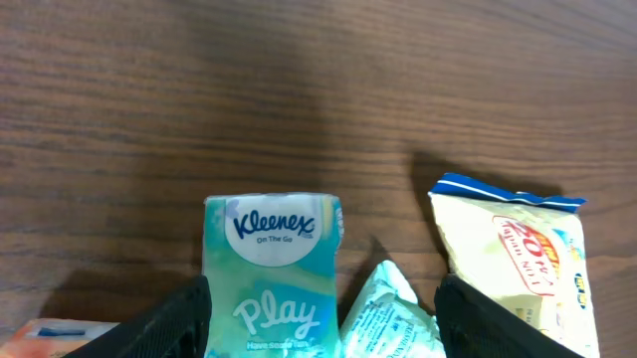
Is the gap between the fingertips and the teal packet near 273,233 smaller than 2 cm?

Nope

